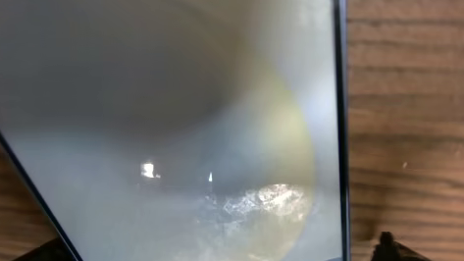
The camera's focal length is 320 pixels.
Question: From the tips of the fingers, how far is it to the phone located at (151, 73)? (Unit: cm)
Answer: 5.7

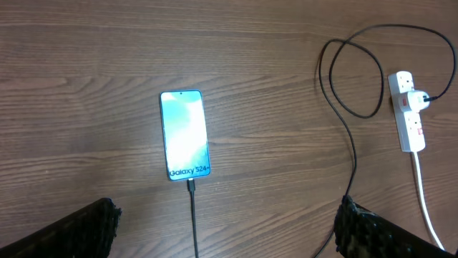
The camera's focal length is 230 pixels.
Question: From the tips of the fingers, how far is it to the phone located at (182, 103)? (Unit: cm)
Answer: 34.1

